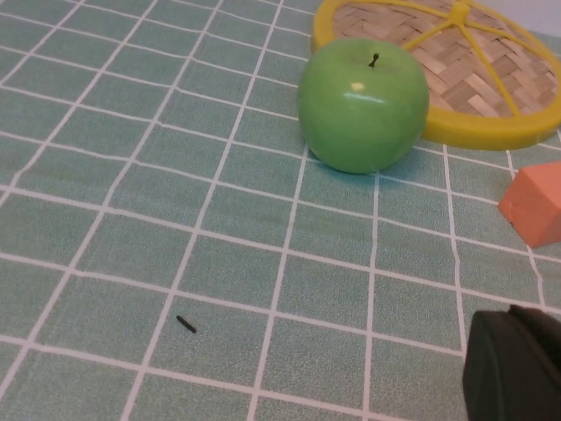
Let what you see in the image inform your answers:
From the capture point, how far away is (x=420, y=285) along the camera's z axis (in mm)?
273

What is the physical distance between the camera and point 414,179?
33.3 cm

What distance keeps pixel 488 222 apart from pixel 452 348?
10.0 centimetres

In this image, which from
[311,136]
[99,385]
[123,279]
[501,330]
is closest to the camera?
[501,330]

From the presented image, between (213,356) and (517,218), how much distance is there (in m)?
0.200

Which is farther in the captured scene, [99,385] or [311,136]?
[311,136]

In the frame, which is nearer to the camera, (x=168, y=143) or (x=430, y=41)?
(x=168, y=143)

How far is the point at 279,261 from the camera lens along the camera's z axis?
0.269 meters

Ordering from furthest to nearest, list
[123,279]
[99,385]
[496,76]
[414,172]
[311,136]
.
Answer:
[496,76] → [414,172] → [311,136] → [123,279] → [99,385]

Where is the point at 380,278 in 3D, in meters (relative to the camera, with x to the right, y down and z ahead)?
(0.052, 0.035, 0.272)

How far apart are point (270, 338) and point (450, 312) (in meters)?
0.095

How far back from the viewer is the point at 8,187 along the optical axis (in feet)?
0.895

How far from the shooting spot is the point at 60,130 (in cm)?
30.9

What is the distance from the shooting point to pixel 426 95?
0.297 metres

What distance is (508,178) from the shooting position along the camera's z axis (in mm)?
351

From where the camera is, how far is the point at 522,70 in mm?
409

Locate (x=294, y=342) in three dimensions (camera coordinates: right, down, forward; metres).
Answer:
(0.006, 0.060, 0.237)

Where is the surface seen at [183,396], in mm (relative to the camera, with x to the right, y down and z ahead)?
(-39, 74, 212)

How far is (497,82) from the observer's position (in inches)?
15.17

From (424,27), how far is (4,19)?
30.6 centimetres

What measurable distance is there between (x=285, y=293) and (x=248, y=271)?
0.071 ft

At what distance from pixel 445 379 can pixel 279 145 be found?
17.0 cm

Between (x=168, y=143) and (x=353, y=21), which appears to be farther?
(x=353, y=21)
